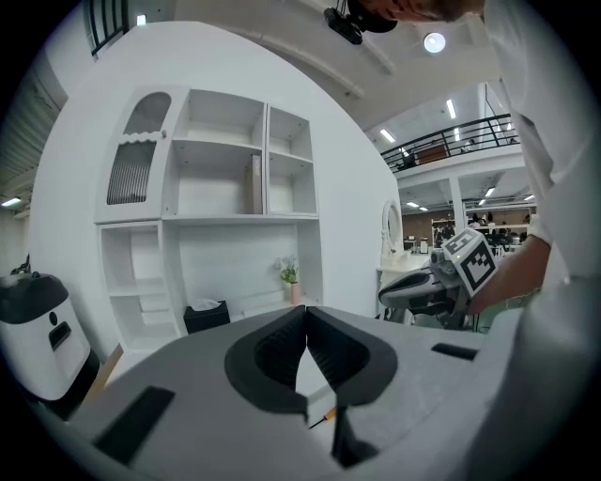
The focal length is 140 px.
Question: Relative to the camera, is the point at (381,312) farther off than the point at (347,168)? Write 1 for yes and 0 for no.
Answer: 1

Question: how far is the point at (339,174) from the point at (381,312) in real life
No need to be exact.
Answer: 69 inches or so.

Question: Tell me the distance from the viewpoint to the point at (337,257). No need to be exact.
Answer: About 44 inches.

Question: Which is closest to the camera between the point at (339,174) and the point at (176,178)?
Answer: The point at (176,178), it seems.

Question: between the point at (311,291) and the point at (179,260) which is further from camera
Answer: Farther: the point at (311,291)

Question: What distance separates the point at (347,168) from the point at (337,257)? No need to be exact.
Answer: They're about 33 inches apart.

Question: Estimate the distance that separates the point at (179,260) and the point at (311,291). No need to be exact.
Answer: That's roughly 29 inches.

